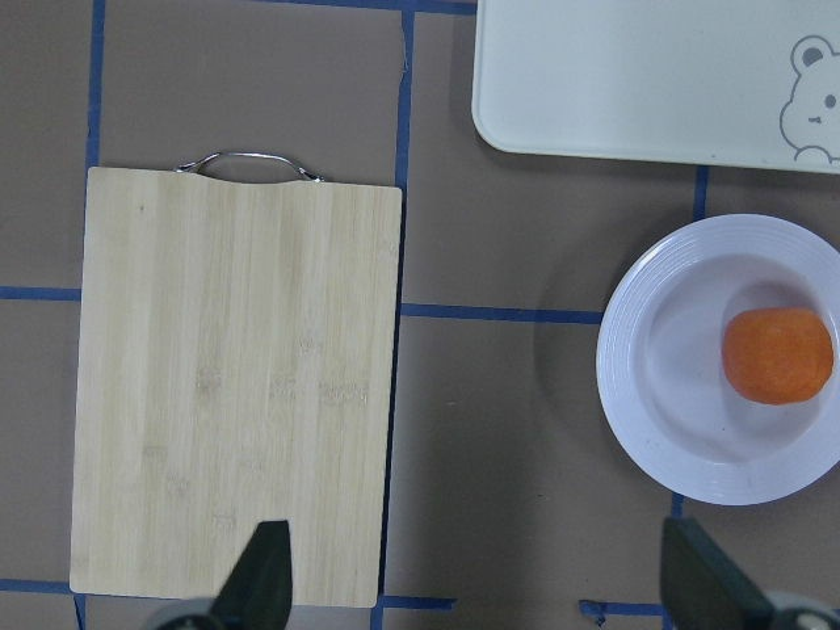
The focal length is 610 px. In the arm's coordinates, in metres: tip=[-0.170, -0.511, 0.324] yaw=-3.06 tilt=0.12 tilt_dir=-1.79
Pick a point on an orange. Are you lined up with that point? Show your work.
Orange: at (777, 348)
Going straight down, the gripper lands at: (428, 390)
Gap right in the image ≈ 0.243 m
Gap up in the image ≈ 0.031 m
Image right, in the arm's axes = (cos(yaw), sin(yaw)) = (cos(-3.06), sin(-3.06)) = (-0.997, -0.082)
Image up, in the arm's axes = (-sin(yaw), cos(yaw)) = (0.082, -0.997)
Move = gap right × image right + gap up × image up = 0.243 × (-0.997, -0.082) + 0.031 × (0.082, -0.997) = (-0.240, -0.051) m
Target = tip + move = (-0.170, -0.511) + (-0.240, -0.051) = (-0.410, -0.562) m
Length of the move = √((-0.240)² + (-0.051)²) = 0.245 m
Lined up (within 0.02 m)? 0.245 ≥ 0.02, so no
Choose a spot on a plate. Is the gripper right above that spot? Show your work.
Plate: at (718, 446)
Going straight down, the gripper lands at: (428, 390)
Gap right in the image ≈ 0.227 m
Gap up in the image ≈ -0.049 m
Image right, in the arm's axes = (cos(yaw), sin(yaw)) = (cos(-3.06), sin(-3.06)) = (-0.997, -0.082)
Image up, in the arm's axes = (-sin(yaw), cos(yaw)) = (0.082, -0.997)
Move = gap right × image right + gap up × image up = 0.227 × (-0.997, -0.082) + (-0.049) × (0.082, -0.997) = (-0.230, 0.030) m
Target = tip + move = (-0.170, -0.511) + (-0.230, 0.030) = (-0.400, -0.481) m
Length of the move = √((-0.230)² + 0.030²) = 0.232 m
Lined up (within 0.02 m)? 0.232 ≥ 0.02, so no
